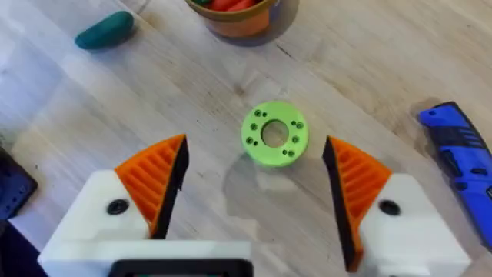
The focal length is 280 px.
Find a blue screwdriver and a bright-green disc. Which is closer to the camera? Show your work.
Blue screwdriver: at (455, 145), depth ≈ 33.7 cm
Bright-green disc: at (275, 132), depth ≈ 38.9 cm
Compare the depths: 33.7 < 38.9
Answer: blue screwdriver
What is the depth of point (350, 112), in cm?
38.6
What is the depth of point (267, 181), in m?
0.387
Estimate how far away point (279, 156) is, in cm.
37.0
